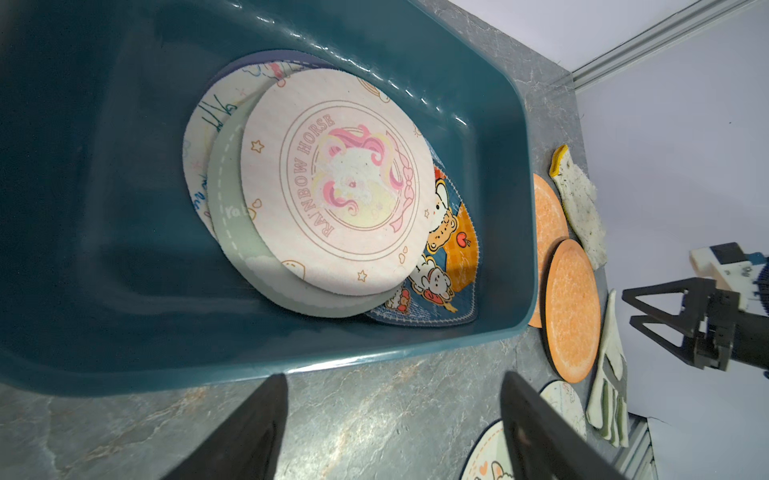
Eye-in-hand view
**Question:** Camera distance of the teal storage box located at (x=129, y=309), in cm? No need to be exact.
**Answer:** I'd estimate 15 cm.

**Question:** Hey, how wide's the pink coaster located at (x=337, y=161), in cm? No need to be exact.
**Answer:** 17 cm, roughly.

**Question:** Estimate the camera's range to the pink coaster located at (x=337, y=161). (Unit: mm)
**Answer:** Somewhere near 216 mm.

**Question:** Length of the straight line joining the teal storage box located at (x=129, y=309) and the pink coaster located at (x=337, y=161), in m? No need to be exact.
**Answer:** I get 0.16 m.

